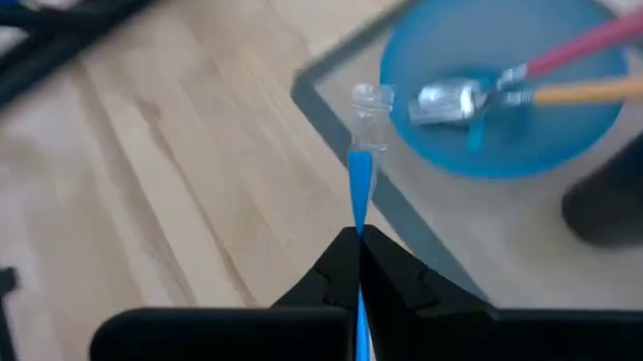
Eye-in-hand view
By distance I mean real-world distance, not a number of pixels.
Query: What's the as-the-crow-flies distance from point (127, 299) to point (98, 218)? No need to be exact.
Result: Roughly 99 mm
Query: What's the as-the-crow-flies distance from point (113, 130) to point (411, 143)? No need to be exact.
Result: Roughly 345 mm
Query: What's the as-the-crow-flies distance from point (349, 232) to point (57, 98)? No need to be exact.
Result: Roughly 498 mm
